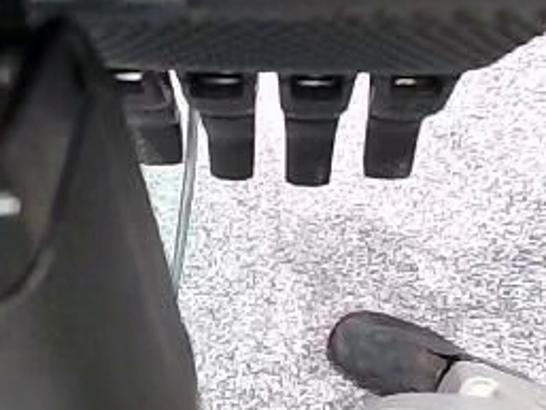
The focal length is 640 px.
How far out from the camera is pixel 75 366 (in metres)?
0.061

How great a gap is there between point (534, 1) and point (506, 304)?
55.7 centimetres

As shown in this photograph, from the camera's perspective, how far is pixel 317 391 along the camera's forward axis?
1.954 feet

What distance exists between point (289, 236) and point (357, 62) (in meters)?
0.537

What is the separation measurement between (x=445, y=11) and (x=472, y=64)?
2.1 cm

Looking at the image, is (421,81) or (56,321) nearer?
(56,321)

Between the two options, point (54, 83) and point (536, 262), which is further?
point (536, 262)

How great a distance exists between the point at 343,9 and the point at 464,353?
552 mm

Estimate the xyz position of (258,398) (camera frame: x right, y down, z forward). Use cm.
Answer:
(-1.5, 18.3, 60.6)

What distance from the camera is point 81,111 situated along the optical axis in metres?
0.059

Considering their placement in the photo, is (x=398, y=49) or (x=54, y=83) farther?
(x=398, y=49)

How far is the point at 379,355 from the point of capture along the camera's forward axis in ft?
1.883

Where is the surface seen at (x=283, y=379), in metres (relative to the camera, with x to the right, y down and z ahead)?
(0.009, 0.164, 0.604)

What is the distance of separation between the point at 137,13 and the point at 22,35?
12 millimetres

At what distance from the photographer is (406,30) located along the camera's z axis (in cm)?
7.5

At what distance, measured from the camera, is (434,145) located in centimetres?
60.5

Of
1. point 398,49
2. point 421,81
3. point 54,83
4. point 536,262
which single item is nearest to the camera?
point 54,83

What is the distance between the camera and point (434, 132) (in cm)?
60.7

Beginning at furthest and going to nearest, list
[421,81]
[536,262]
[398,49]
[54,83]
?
[536,262] > [421,81] > [398,49] > [54,83]

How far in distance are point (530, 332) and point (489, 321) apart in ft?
0.113

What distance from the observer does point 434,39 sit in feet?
0.254

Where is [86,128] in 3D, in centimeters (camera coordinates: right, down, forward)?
(-1.7, -0.7, 6.0)

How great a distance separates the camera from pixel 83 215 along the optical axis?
2.30 inches
